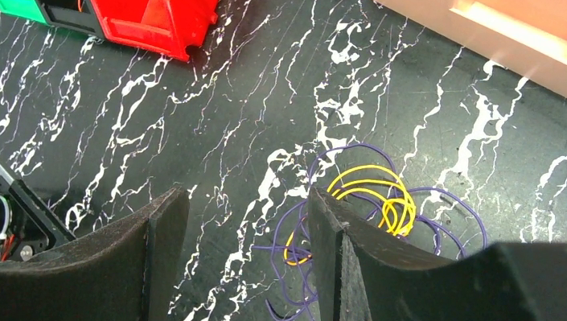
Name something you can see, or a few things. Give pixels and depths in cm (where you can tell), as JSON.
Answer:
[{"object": "yellow cable", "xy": [396, 213]}, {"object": "purple cable", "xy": [374, 148]}, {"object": "counter", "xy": [244, 78], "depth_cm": 35.1}]

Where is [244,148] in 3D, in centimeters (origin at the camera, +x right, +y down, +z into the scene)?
(-3.8, -1.2, 33.9)

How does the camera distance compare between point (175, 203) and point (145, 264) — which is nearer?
point (145, 264)

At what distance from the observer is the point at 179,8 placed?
318 mm

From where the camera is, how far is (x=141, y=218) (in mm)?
101

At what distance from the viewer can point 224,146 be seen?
34.7 centimetres

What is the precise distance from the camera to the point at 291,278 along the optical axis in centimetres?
30.4

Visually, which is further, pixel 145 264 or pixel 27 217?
pixel 27 217

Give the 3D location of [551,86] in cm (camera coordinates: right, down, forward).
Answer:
(18.9, -5.2, 25.4)

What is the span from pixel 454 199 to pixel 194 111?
25.8cm

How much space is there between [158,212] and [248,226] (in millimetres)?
223

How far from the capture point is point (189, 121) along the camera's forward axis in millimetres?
368

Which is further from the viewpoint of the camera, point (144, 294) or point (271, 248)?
point (271, 248)

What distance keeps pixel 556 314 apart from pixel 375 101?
28.3 centimetres

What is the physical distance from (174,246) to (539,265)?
11.2cm

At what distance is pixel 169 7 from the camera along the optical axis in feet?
1.008

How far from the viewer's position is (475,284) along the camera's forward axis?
41 mm

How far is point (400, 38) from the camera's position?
0.303m
